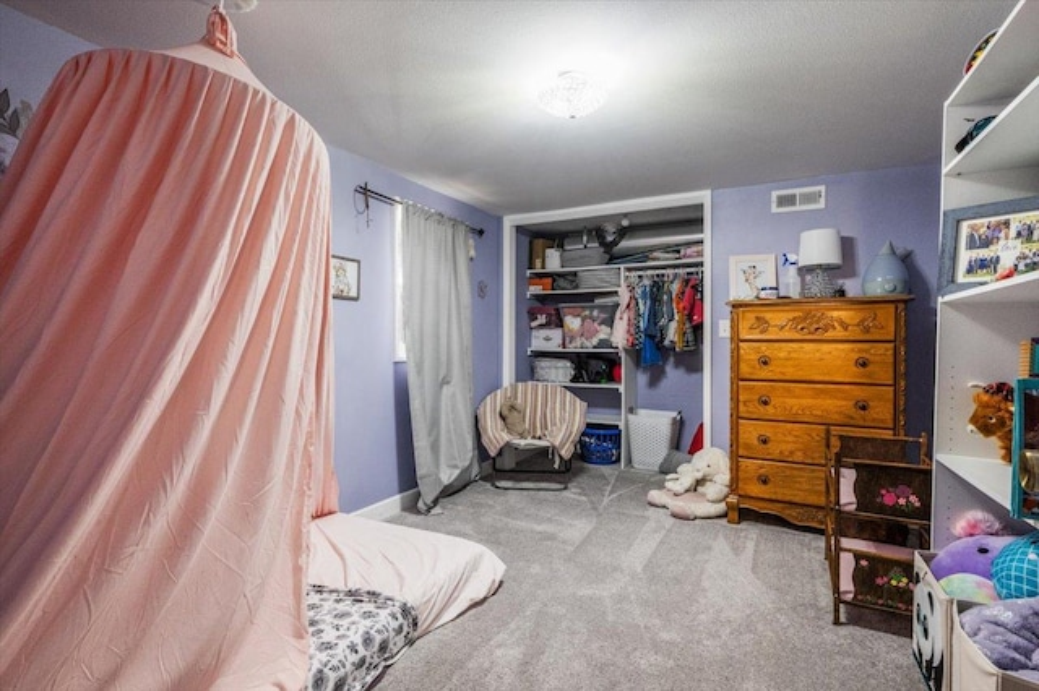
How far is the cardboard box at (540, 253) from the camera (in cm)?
486.7
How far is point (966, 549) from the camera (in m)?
1.464
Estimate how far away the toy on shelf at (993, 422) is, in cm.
143.5
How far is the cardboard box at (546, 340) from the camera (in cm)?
482.8
